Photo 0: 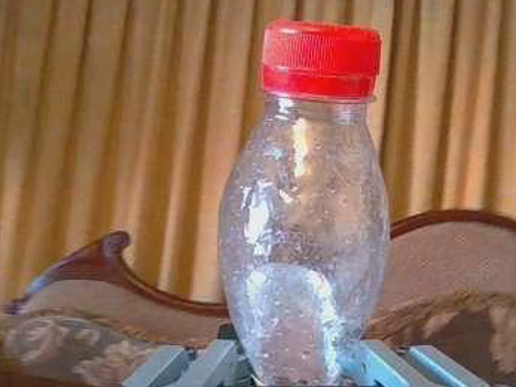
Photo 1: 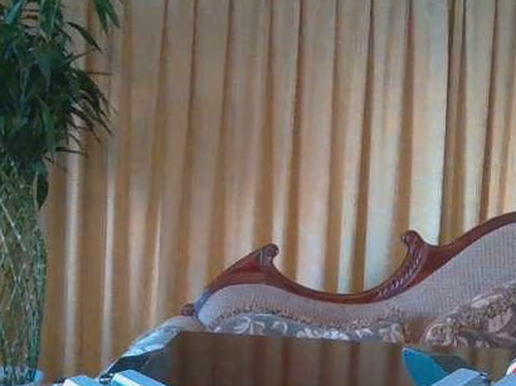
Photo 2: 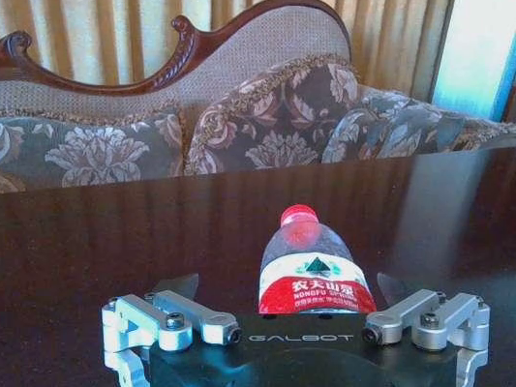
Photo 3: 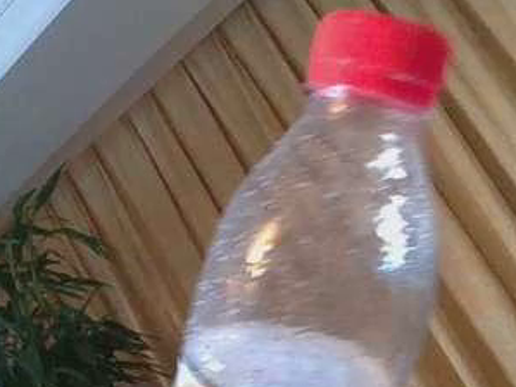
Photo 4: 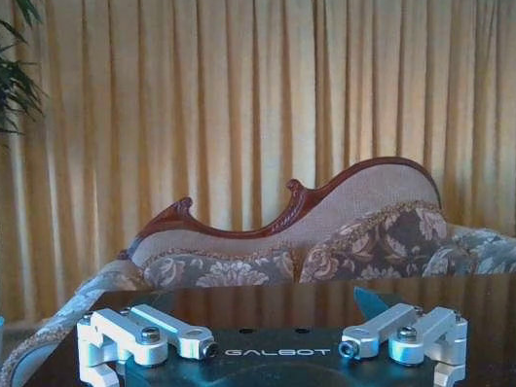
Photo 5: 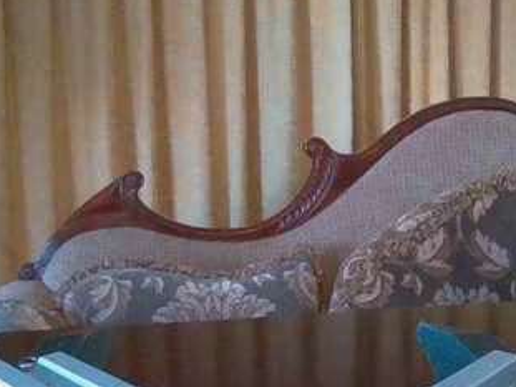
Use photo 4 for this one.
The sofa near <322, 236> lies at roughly 1.9 meters from the camera.
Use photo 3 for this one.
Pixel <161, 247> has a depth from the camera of 2.7 meters.
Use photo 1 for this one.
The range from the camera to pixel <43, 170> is 1.9 meters.
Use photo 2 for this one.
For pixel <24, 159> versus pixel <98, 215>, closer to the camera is pixel <98, 215>.
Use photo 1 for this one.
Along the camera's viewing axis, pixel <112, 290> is 2.5 meters out.
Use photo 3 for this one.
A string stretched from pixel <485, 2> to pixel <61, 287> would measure 1.7 meters.
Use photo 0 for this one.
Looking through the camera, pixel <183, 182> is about 2.4 meters away.
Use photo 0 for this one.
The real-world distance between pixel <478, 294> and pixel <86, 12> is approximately 1.9 meters.
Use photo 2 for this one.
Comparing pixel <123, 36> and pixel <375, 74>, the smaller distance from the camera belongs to pixel <123, 36>.
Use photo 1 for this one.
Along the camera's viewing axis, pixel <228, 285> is 1.9 meters out.
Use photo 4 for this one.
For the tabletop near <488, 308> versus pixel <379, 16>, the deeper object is pixel <379, 16>.
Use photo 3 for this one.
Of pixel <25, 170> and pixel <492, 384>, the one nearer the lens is pixel <492, 384>.
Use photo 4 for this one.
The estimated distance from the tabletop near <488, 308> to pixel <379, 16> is 2.4 meters.
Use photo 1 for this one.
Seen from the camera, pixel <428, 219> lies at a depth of 2.4 meters.
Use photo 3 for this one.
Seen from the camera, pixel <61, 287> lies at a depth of 2.3 meters.
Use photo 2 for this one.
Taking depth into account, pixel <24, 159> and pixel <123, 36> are 1.0 meters apart.
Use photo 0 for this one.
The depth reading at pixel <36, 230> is 2.4 meters.
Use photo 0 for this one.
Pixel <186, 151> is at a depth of 2.4 meters.
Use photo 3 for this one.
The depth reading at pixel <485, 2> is 2.2 meters.
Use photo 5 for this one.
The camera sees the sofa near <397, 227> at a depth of 1.8 meters.
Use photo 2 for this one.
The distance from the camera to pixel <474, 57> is 2.0 meters.
